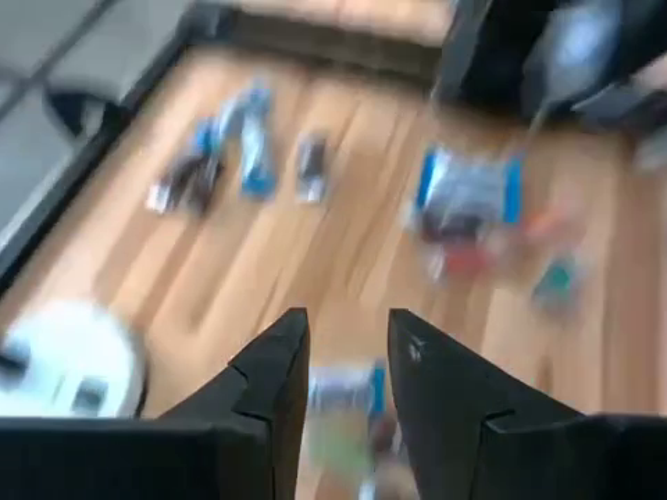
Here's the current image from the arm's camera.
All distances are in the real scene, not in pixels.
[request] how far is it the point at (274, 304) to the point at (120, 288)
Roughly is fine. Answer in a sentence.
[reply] I get 0.14 m.
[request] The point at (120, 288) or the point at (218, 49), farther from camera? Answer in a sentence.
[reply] My answer is the point at (218, 49).
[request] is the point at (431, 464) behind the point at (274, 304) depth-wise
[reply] no
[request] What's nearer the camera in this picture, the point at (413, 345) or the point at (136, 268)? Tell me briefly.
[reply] Should be the point at (413, 345).
